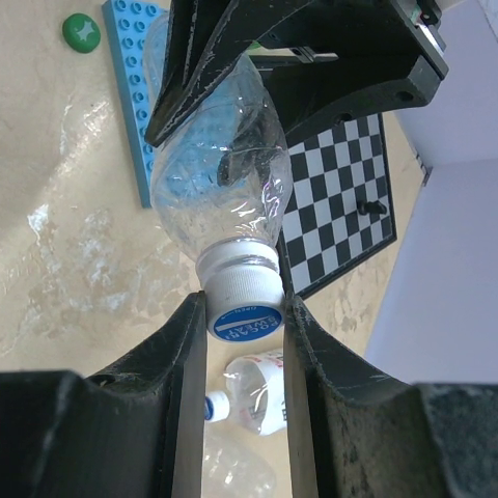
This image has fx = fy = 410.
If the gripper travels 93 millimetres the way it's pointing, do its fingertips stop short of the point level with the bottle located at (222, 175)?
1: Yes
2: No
2
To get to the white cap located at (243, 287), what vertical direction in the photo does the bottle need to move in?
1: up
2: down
2
